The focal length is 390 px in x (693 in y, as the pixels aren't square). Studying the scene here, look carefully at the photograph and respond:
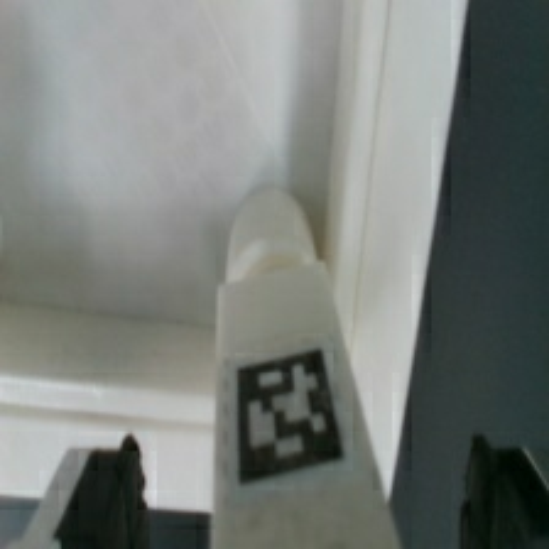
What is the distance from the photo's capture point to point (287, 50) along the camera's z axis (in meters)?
0.130

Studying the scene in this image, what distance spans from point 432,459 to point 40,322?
0.169 metres

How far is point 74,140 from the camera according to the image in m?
0.136

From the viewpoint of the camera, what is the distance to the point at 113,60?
0.130 metres

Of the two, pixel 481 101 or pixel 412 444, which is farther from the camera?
pixel 412 444

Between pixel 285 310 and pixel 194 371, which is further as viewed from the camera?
pixel 194 371

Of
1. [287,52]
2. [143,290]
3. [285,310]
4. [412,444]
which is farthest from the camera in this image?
[412,444]

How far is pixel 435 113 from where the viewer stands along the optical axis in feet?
0.361

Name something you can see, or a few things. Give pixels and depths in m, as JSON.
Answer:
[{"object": "leg", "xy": [295, 368], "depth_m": 0.091}, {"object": "square black-and-white tag", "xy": [290, 412], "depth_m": 0.084}]

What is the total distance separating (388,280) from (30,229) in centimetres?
12.9

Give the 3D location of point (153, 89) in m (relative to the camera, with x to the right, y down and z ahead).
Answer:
(-0.043, -0.035, 0.132)

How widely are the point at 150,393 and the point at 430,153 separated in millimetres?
100

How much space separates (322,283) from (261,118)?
0.153 ft

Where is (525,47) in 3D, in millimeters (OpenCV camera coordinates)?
(86, -44, 135)

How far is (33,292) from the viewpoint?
0.490ft

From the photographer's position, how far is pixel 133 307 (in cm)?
15.3

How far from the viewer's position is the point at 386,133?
0.111 meters

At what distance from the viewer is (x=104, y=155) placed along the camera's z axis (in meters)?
0.138
